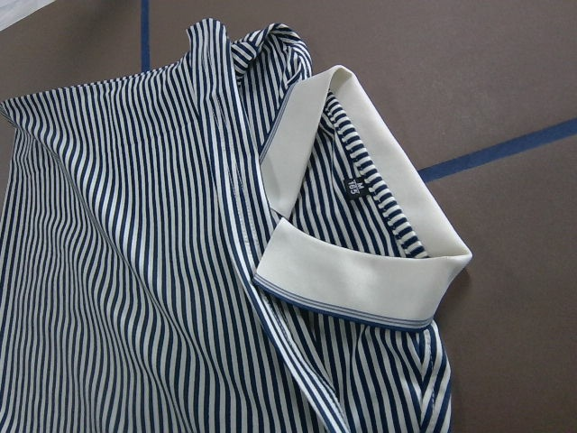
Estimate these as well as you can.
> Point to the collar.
[361, 280]
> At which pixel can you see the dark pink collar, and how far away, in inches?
I can't see the dark pink collar here.
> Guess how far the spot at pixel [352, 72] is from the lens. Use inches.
11.7 inches
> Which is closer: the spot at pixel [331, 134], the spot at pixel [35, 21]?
The spot at pixel [331, 134]
